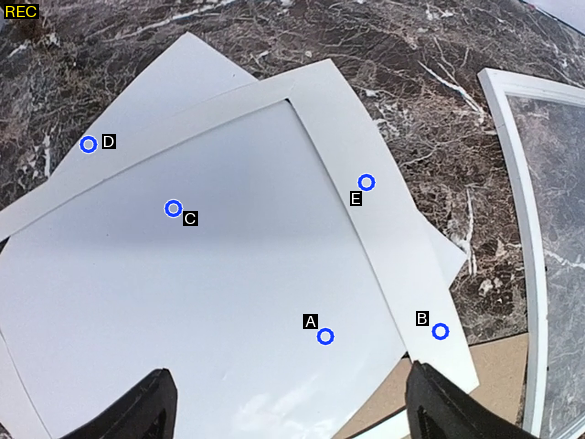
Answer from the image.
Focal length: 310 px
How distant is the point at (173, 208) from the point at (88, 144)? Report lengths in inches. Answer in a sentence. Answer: That's roughly 3.6 in.
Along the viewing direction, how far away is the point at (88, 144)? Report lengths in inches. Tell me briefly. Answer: Around 8.2 in.
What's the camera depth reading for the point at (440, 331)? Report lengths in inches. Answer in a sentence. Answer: The depth is 8.3 in.
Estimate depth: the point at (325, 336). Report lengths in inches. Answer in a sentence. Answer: Its depth is about 8.0 in.
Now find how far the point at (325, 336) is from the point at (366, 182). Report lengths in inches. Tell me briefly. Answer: Roughly 4.4 in.
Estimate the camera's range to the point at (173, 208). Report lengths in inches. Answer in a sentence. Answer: I'd say 8.2 in.
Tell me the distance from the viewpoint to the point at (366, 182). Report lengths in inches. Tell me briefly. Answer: Maybe 8.8 in.
